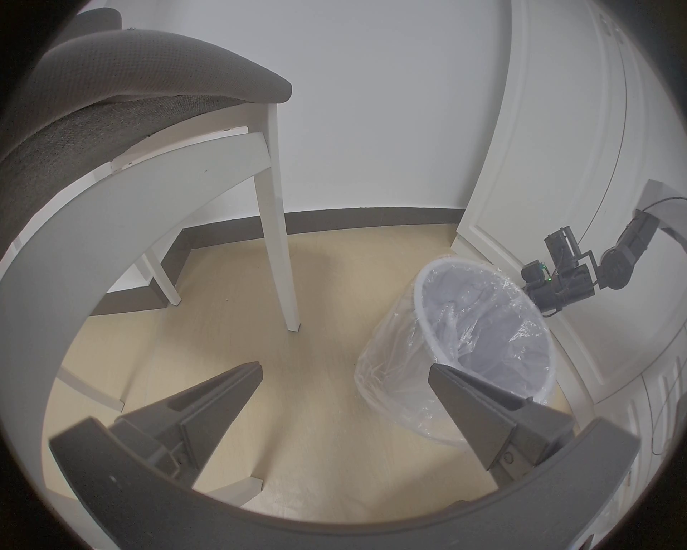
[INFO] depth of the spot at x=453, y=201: 841 millimetres.
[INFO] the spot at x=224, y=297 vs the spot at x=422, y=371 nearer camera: The spot at x=422, y=371.
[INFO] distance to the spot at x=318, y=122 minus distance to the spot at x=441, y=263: 215 millimetres.
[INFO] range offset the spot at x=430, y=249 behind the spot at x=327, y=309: 252 millimetres.
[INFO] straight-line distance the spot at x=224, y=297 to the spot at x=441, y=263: 531 millimetres.
